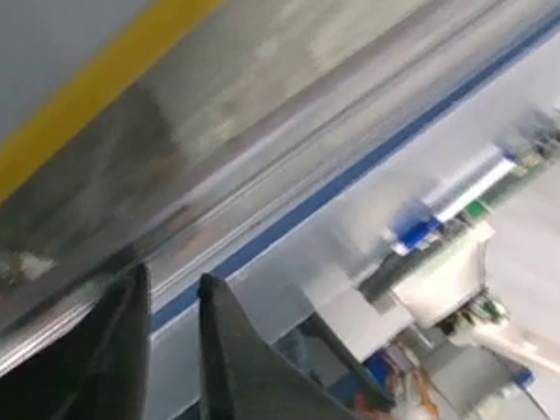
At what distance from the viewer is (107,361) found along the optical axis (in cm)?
9.3

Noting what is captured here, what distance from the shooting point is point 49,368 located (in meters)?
0.090

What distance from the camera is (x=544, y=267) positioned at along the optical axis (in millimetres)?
2040

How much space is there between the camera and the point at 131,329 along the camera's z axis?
0.375 feet

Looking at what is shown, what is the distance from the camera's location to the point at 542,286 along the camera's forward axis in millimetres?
2063

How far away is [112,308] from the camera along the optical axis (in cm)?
11.5

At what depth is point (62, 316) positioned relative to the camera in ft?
0.533

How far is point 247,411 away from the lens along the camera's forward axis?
0.078 meters
